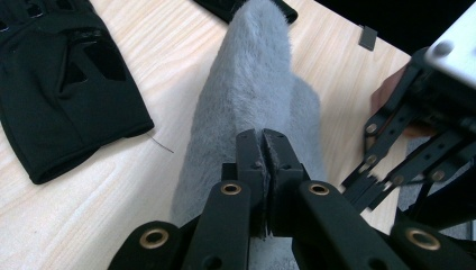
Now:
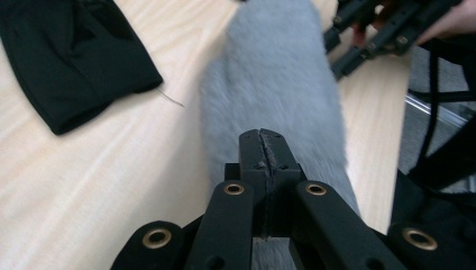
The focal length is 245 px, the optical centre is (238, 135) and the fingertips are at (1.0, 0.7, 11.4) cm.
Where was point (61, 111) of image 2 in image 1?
[42, 159]
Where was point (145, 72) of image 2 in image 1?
[135, 115]
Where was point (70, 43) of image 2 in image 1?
[59, 84]
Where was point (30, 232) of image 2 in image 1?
out of view
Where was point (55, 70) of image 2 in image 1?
[41, 113]
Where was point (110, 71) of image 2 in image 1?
[98, 115]
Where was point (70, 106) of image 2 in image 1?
[52, 153]
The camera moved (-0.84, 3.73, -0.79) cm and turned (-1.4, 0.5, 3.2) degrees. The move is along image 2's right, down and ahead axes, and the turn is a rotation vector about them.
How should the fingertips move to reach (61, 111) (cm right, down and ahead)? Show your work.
In image 1: (42, 159)
Lens distortion: small
Without the rotation = (42, 159) rotated by (1.4, -0.5, -3.2) degrees = (40, 164)
Disparity in y = 164 - 111 = 53 px
Pixels from centre = 164 - 135 = 29 px
Depth = (focal length * move down - pixels from centre * move ahead) / disparity = (245 * 3.73 - 29 * (-0.79)) / 53 = (913.85 - (-22.91)) / 53 = 936.76 / 53 = 17.7 cm
Right of the camera ~ -13.0 cm
Down from the camera ~ -1.7 cm
From the fingertips = (right, down, depth) - fingertips = (-13.0, -1.7, 17.7) - (1.0, 0.7, 11.4) = (-14.0, -2.4, 6.3) cm
Between the fingers? no
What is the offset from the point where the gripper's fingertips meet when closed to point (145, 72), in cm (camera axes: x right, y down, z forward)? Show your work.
In image 1: (135, 115)
Lens distortion: small
Without the rotation = (135, 115) rotated by (1.4, -0.5, -3.2) degrees = (131, 115)
Disparity in y = 115 - 72 = 43 px
Pixels from centre = 115 - 135 = -20 px
Depth = (focal length * move down - pixels from centre * move ahead) / disparity = (245 * 3.73 - (-20) * (-0.79)) / 43 = (913.85 - 15.8) / 43 = 898.05 / 43 = 20.9 cm
Right of the camera = (x - centre x) * depth / focal length = (145 - 238) * 20.9 / 245 = -7.9 cm
Down from the camera = (y - centre y) * depth / focal length = (72 - 135) * 20.9 / 245 = -5.4 cm
From the fingertips = (right, down, depth) - fingertips = (-7.9, -5.4, 20.9) - (1.0, 0.7, 11.4) = (-8.9, -6.1, 9.5) cm
Between the fingers? no
